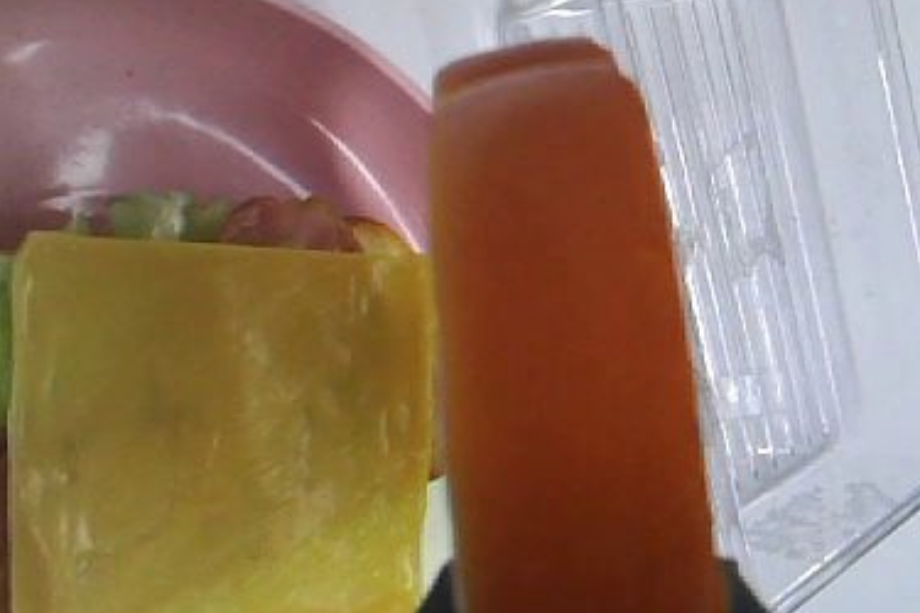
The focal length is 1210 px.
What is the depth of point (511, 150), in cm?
8.5
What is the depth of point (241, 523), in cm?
24.0
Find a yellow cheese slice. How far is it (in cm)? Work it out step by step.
Position in the image: (219, 415)
Endpoints: (11, 464), (428, 464)
Size in the image = 428 - 11 = 417 px
Physical size ~ 8.5 cm
Distance = focal length * physical size / size in the image = 1210 * 8.5 / 417 = 24.7 cm
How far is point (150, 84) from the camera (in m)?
0.261
